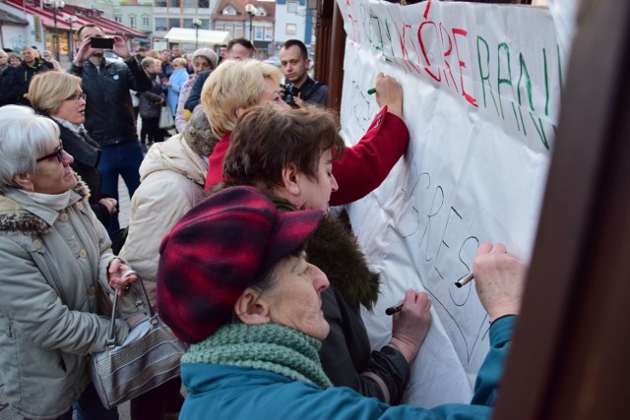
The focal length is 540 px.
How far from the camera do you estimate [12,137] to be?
1.74m

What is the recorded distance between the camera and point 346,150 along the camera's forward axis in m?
1.71

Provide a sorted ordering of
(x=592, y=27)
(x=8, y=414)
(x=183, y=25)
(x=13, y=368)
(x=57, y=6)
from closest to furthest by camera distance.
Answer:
(x=592, y=27) < (x=13, y=368) < (x=8, y=414) < (x=57, y=6) < (x=183, y=25)

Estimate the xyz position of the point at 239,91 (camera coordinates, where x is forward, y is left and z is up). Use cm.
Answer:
(187, 26, 41)

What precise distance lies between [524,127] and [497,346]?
1.28 ft

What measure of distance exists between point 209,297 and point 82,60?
398 cm

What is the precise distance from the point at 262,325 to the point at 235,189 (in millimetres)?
255

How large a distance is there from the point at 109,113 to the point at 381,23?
3.19 metres

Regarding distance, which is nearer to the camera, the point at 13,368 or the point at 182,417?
the point at 182,417

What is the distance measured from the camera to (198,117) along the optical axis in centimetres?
204

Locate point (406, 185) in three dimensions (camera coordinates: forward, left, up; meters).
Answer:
(1.69, -0.29, 0.08)

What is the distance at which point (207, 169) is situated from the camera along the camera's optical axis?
6.62 ft

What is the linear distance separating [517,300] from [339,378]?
16.6 inches

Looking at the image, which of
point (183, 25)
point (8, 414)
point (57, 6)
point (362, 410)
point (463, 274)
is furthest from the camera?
point (183, 25)

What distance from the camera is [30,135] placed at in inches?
69.3

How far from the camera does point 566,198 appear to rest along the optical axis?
0.92 feet

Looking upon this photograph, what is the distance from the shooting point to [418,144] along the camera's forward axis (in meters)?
1.60

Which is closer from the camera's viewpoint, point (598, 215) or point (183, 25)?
point (598, 215)

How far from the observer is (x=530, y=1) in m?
1.45

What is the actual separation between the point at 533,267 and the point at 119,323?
71.1 inches

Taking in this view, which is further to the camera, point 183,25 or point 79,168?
point 183,25

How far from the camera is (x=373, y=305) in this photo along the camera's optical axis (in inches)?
55.6

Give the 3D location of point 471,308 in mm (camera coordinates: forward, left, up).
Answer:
(1184, -342, -216)
